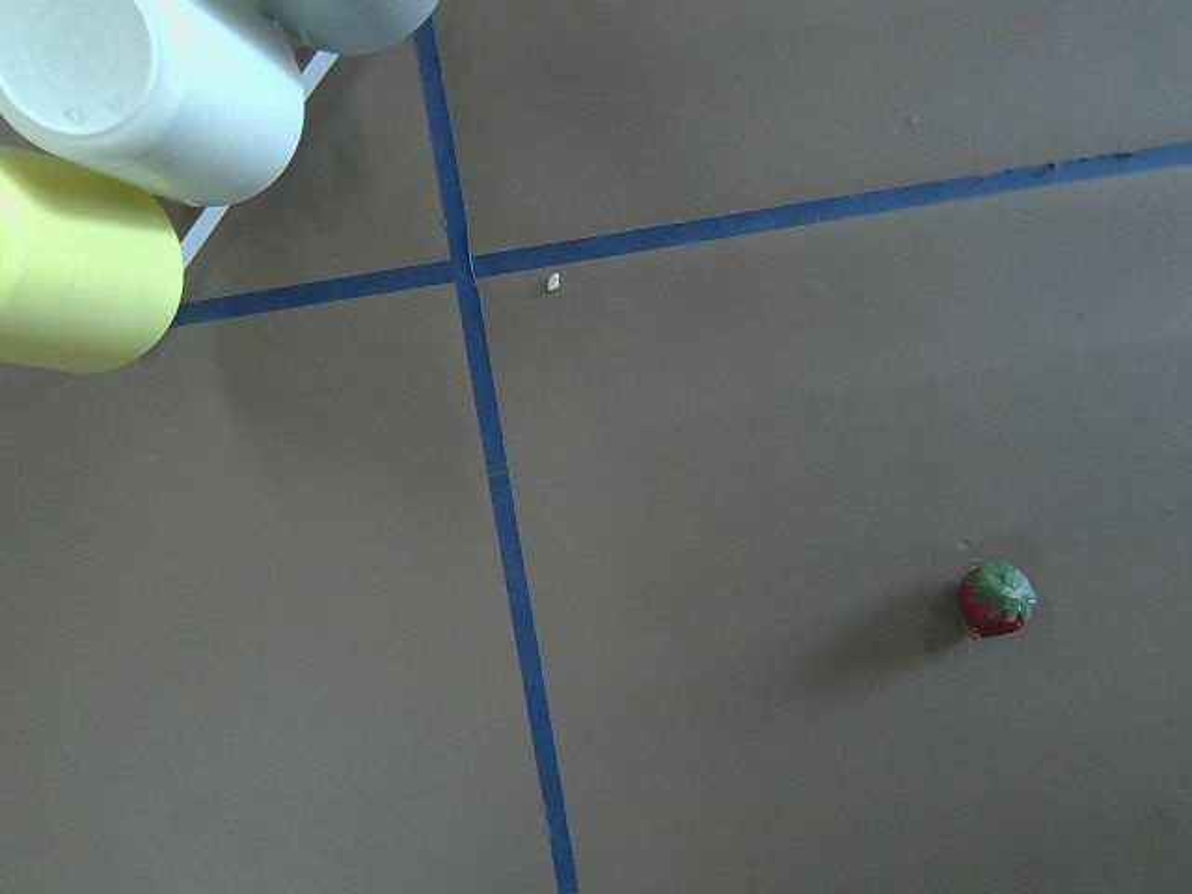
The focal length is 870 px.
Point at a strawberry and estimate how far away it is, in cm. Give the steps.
Position in the image: (999, 596)
Edge pixels: (960, 604), (1032, 588)
Span in pixels = √((1032 - 960)² + (604 - 588)²) = 74 px
Physical span ≈ 3.0 cm
Depth = focal length · physical span / span in pixels = 870 · 3.0 / 74 = 35.3 cm
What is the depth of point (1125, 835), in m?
0.407
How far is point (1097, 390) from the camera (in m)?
0.390
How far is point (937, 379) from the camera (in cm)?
39.0
